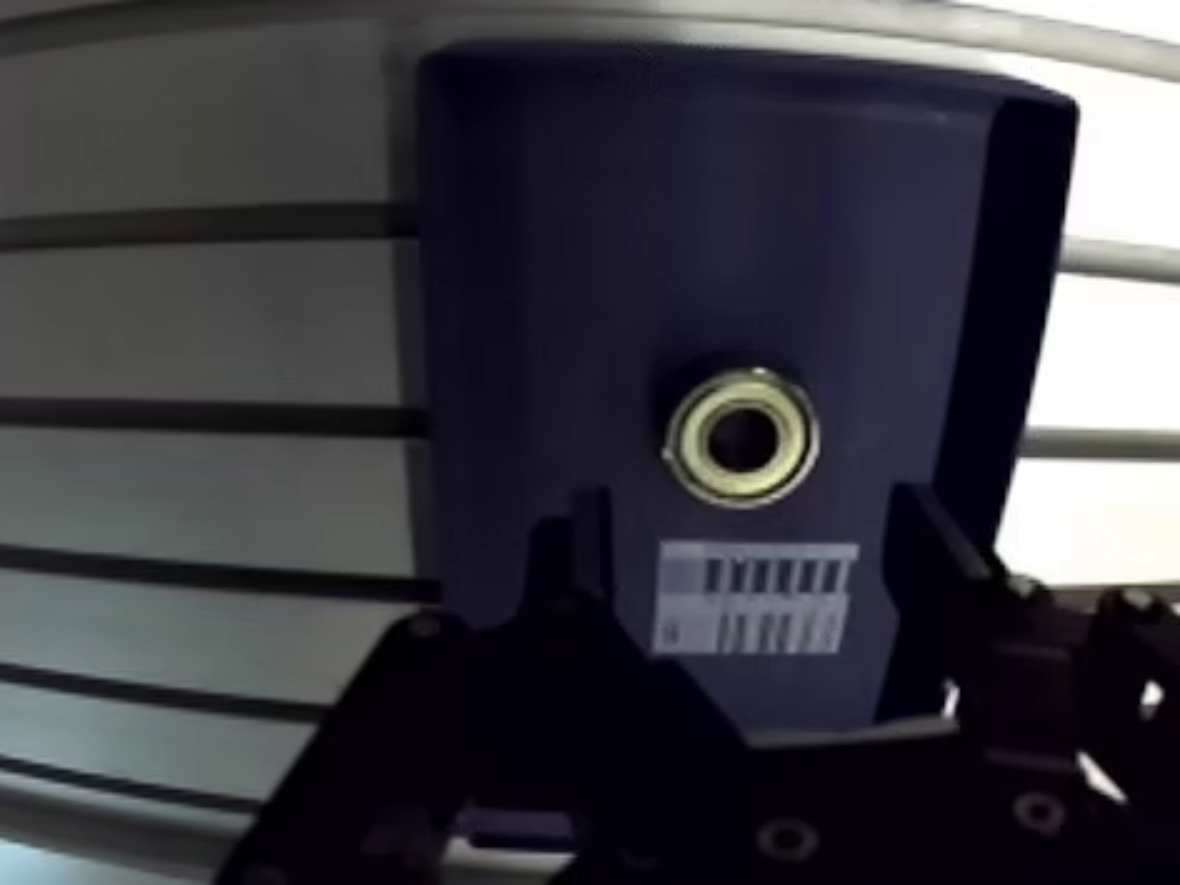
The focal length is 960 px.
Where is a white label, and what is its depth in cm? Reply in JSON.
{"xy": [761, 598], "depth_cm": 24.1}
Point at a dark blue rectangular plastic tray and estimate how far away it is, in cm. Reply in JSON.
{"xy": [531, 248], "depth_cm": 20.2}
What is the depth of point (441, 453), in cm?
20.2
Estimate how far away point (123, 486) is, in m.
0.24
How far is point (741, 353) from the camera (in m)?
0.21
